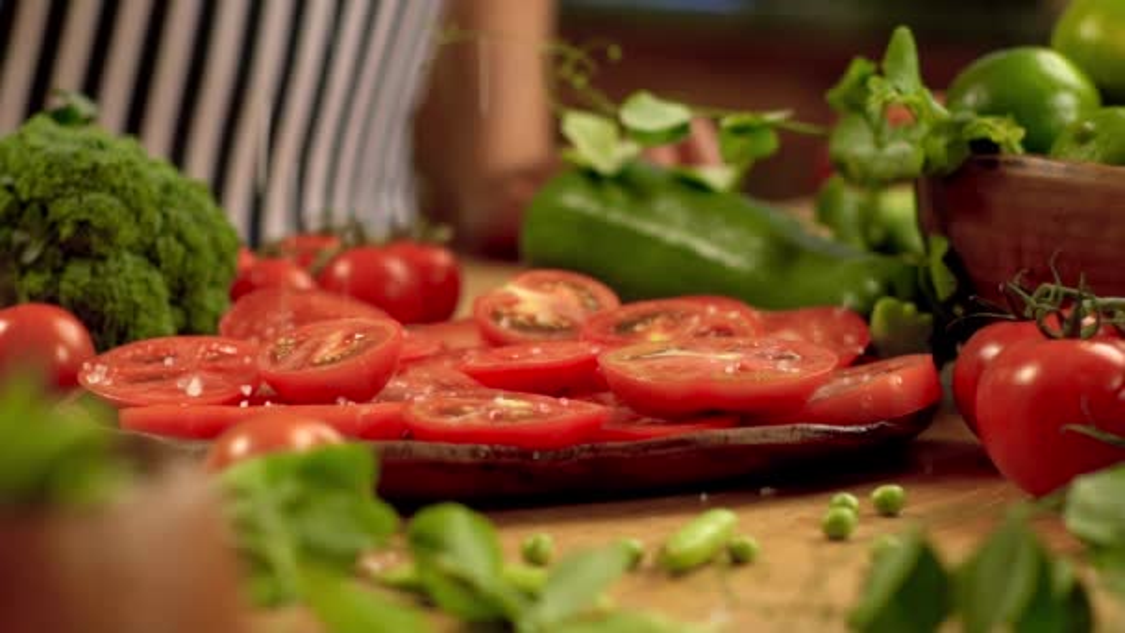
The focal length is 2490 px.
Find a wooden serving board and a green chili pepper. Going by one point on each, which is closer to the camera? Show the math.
Wooden serving board: at (609, 459), depth ≈ 63.5 cm
Green chili pepper: at (698, 245), depth ≈ 87.3 cm
Comparison: 63.5 < 87.3
Closer: wooden serving board
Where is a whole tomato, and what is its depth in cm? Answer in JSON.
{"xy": [378, 282], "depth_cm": 87.8}
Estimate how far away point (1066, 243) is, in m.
0.702
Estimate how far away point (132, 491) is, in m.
0.445
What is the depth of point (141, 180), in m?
0.783
